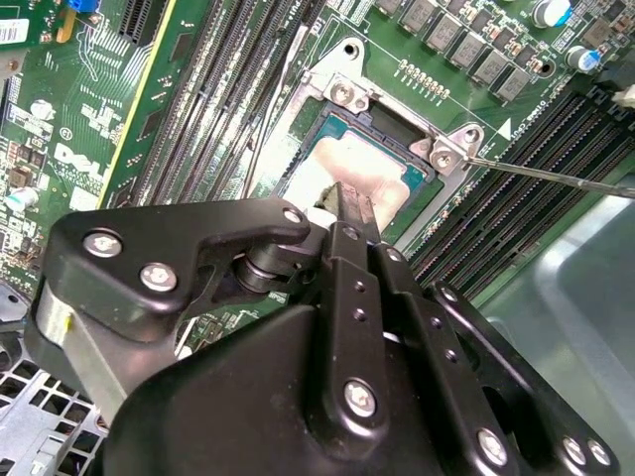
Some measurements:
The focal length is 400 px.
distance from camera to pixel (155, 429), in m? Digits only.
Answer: 0.050
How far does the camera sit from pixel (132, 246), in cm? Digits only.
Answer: 7.3
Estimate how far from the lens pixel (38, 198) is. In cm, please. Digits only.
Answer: 17.8
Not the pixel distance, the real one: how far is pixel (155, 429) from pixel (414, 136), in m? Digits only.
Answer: 0.134
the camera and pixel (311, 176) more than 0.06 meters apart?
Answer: Yes
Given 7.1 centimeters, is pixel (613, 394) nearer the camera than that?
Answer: No
